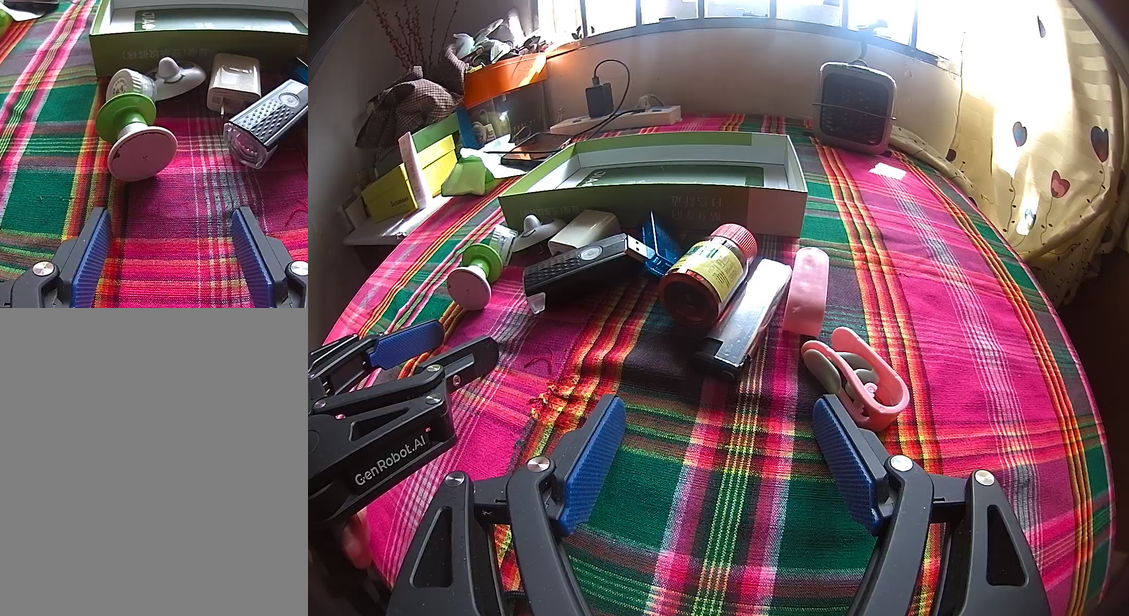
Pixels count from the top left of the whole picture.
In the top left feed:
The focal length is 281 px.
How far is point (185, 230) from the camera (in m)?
0.12
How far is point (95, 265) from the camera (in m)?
0.09
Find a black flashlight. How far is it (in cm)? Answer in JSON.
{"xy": [272, 117], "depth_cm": 14.1}
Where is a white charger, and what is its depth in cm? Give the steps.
Pixel: (234, 83)
Edges: (209, 83), (260, 91)
Size in the image = √((260 - 209)² + (91 - 83)²) = 52 px
Actual size ≈ 3.2 cm
Distance from the camera = focal length × actual size / size in the image = 281 × 3.2 / 52 = 17.3 cm
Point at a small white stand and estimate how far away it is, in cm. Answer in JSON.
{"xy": [176, 74], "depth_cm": 16.8}
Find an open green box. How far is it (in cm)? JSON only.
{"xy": [215, 47], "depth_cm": 18.8}
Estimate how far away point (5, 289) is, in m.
0.07
